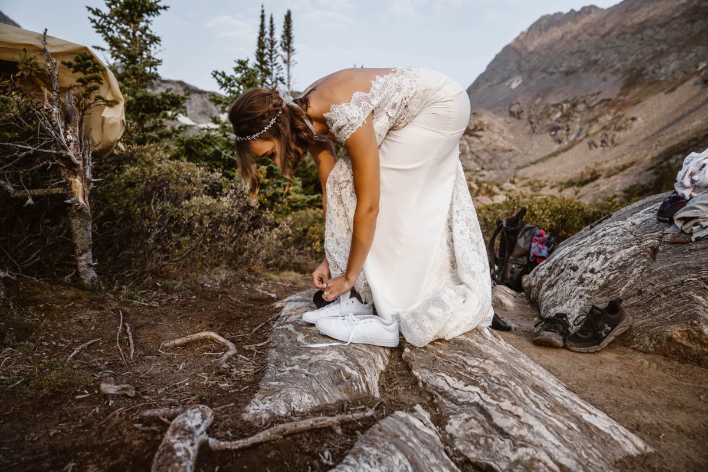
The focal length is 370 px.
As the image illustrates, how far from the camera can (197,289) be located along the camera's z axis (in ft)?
11.6

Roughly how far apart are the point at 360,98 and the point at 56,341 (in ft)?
7.04

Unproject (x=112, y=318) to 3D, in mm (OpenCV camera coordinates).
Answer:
(-1581, 544, 2441)

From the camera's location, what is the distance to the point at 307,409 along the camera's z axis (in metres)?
1.63

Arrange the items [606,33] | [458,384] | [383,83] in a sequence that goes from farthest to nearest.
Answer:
[606,33], [383,83], [458,384]

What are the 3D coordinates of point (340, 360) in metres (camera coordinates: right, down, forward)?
(-0.07, 0.66, 1.97)

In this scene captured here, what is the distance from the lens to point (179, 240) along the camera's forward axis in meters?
3.69

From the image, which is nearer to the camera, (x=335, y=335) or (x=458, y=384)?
(x=458, y=384)

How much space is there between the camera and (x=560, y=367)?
231cm

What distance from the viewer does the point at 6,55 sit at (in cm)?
222

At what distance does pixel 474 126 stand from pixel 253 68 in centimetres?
4301

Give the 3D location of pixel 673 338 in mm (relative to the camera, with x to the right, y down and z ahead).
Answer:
(2028, 654, 2363)

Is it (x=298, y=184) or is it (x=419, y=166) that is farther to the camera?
(x=298, y=184)

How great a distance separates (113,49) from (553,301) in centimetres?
833

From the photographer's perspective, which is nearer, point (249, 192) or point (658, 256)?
point (658, 256)

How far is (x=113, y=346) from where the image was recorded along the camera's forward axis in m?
2.14

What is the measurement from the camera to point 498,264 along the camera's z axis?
4.64m

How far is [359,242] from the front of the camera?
2.17 metres

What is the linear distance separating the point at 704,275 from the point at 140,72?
326 inches

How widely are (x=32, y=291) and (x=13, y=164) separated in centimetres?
90

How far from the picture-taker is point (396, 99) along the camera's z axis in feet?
7.27

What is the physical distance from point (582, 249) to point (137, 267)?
4.07 meters

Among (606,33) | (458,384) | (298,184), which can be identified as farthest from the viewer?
(606,33)
